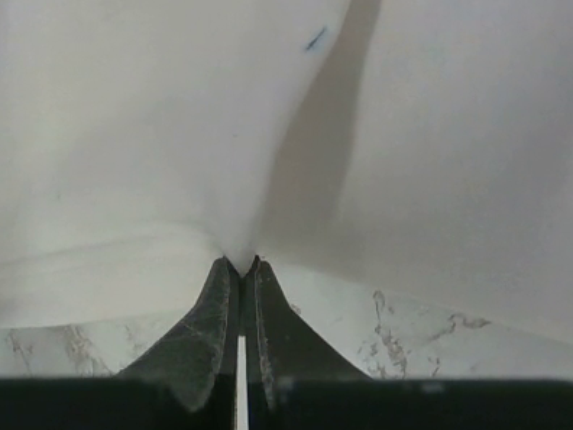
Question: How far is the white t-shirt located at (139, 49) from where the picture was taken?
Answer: 180mm

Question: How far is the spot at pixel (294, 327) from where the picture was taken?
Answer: 100mm

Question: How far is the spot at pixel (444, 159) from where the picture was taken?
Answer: 147mm

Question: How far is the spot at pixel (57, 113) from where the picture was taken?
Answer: 198mm

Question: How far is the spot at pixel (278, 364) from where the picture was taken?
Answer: 83mm

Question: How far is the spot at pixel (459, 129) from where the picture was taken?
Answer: 143mm

